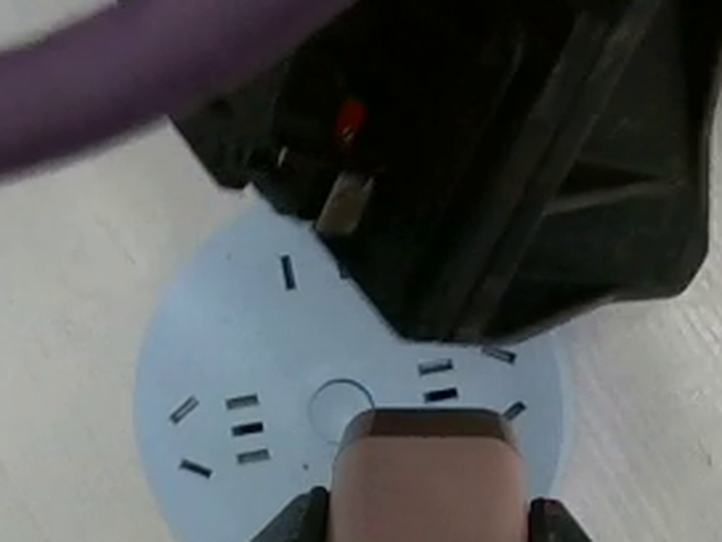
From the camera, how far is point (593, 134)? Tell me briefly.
0.154 metres from the camera.
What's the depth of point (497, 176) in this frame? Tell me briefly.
About 0.130 metres from the camera.
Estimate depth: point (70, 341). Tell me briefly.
0.282 metres, roughly.
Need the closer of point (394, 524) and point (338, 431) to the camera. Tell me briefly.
It looks like point (394, 524) is nearer.
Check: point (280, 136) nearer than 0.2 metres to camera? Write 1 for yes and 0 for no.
1
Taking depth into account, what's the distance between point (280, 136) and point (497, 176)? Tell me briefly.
It comes to 0.029 metres.
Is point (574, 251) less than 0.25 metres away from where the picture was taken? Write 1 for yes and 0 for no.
1
